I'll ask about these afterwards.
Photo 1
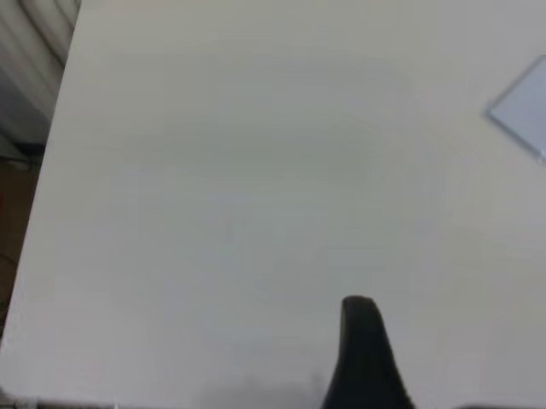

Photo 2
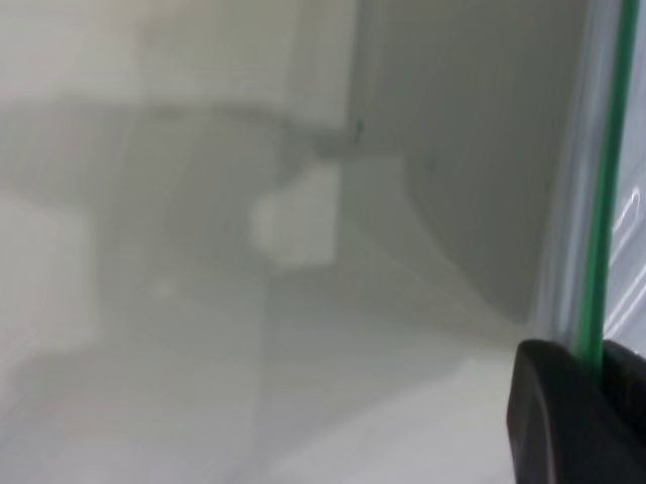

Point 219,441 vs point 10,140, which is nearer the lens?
Point 10,140 is nearer.
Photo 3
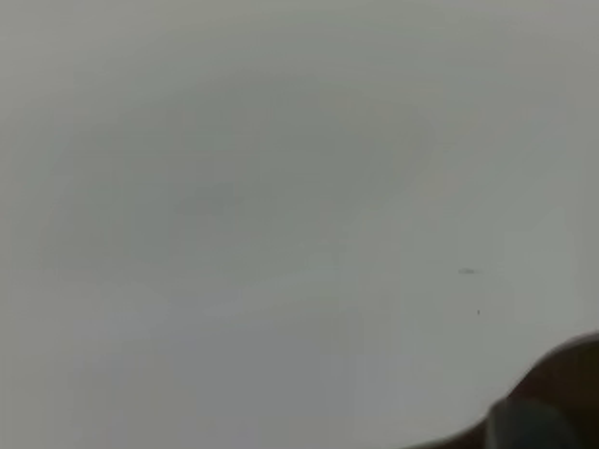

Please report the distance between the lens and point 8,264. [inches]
Maybe 18.6 inches.
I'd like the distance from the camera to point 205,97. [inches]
Estimated at 19.3 inches.
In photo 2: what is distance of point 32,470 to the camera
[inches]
It's 7.8 inches away.
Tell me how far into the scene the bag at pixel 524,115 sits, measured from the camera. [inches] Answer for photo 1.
Estimated at 21.7 inches.
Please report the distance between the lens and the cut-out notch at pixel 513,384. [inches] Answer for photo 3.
About 17.7 inches.
